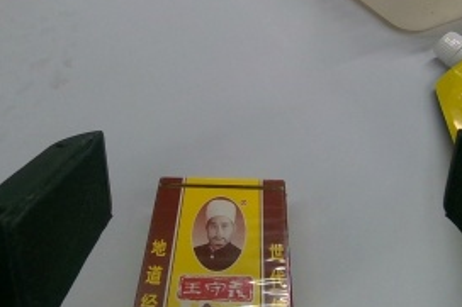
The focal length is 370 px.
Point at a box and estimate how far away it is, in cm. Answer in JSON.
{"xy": [214, 279], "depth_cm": 14.0}
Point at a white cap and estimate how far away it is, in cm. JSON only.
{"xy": [454, 48], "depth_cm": 25.0}
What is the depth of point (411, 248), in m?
0.172
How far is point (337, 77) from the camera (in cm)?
25.7
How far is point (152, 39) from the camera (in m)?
0.287
